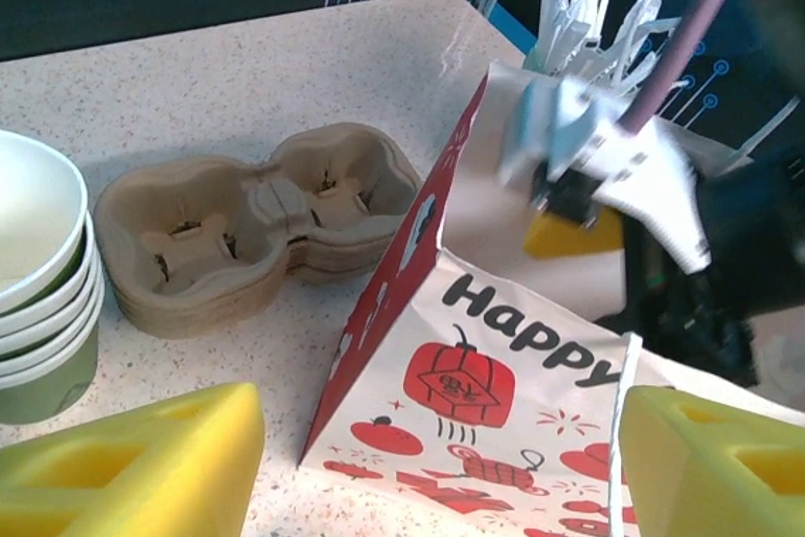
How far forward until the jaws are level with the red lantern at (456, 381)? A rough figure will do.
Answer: 10cm
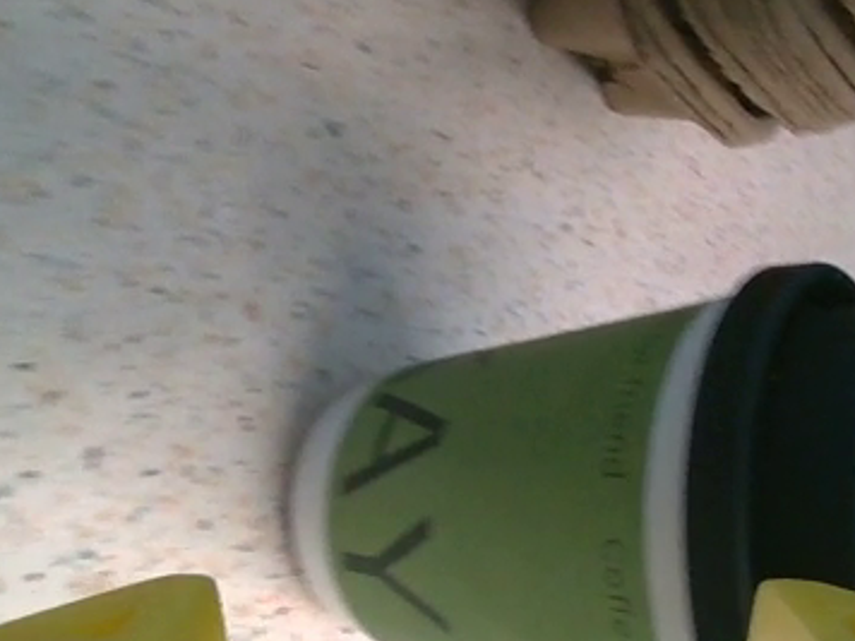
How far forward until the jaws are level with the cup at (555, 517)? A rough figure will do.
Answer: 5cm
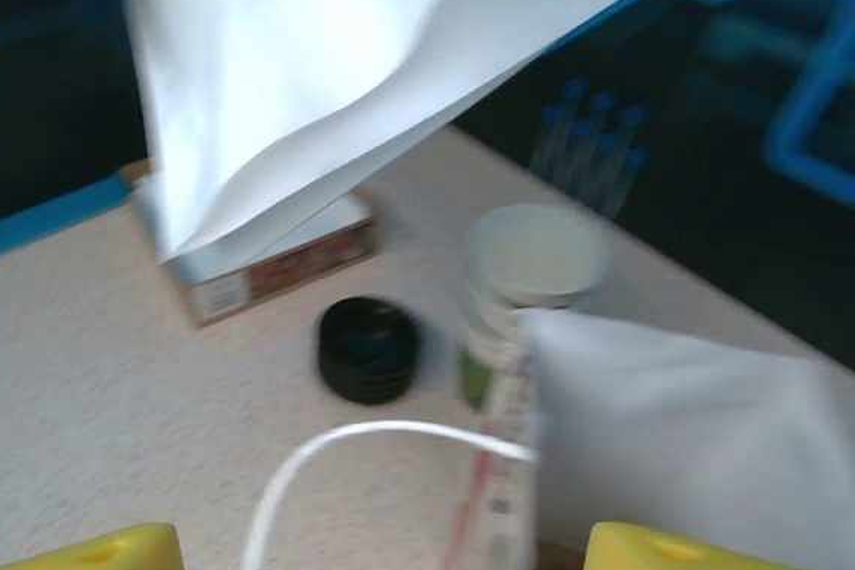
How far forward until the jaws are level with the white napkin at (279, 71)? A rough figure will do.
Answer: 13cm
